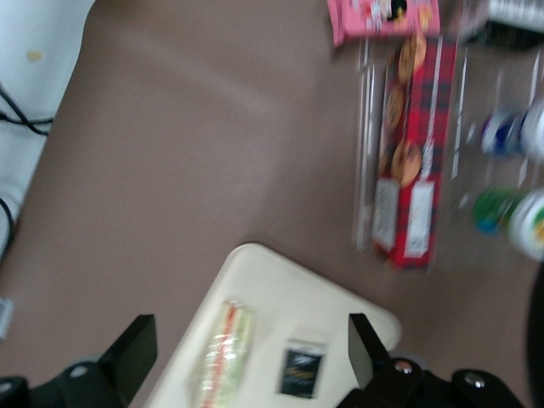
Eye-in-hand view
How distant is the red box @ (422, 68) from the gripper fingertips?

283 millimetres

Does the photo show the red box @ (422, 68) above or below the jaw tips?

above

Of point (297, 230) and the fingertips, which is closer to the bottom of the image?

the fingertips

